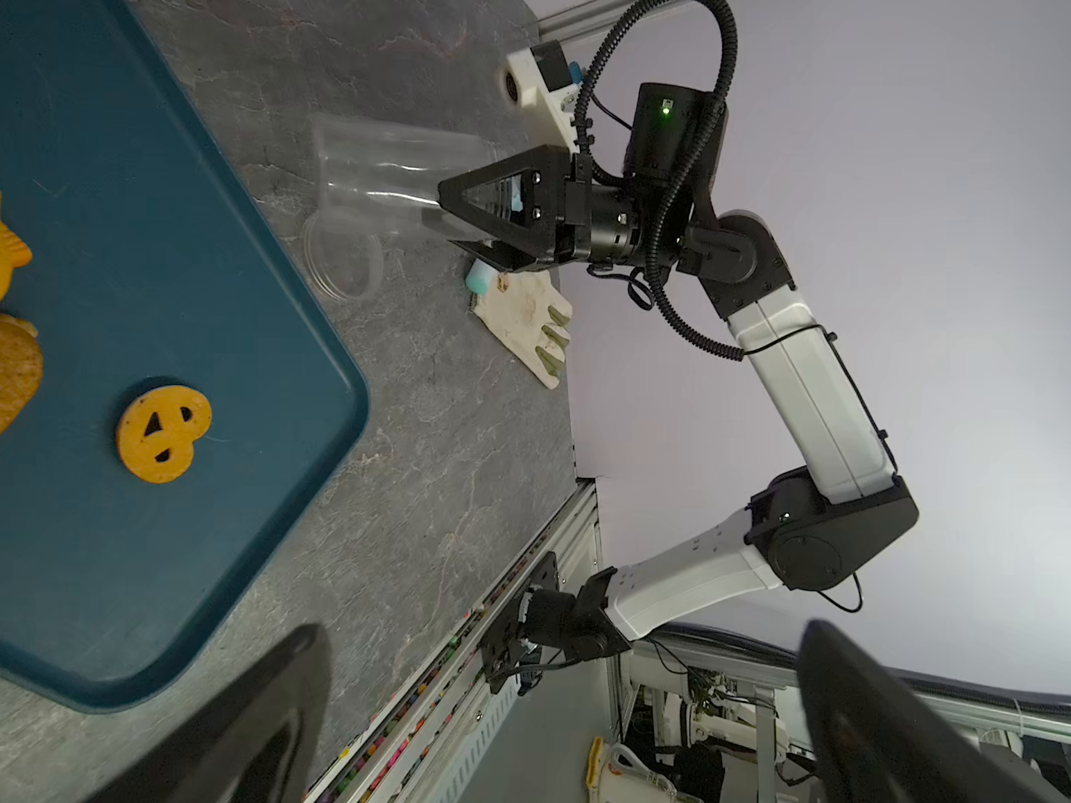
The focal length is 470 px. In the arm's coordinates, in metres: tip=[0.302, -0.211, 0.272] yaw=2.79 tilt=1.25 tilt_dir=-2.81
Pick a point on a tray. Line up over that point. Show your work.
Tray: at (68, 572)
Where the gripper would land: (1, 563)
Error right in the image ≈ 0.022 m
Error up in the image ≈ -0.008 m
Image right, in the arm's axes = (cos(yaw), sin(yaw)) = (cos(2.79), sin(2.79)) = (-0.939, 0.344)
Image up, in the arm's axes = (-sin(yaw), cos(yaw)) = (-0.344, -0.939)
Move = error right × image right + error up × image up = 0.022 × (-0.939, 0.344) + (-0.008) × (-0.344, -0.939) = (-0.018, 0.015) m
New position = tip + move = (0.302, -0.211) + (-0.018, 0.015) = (0.284, -0.196) m
Distance to move = √((-0.018)² + 0.015²) = 0.023 m
Lined up already (within 0.02 m)? 0.023 ≥ 0.02, so no
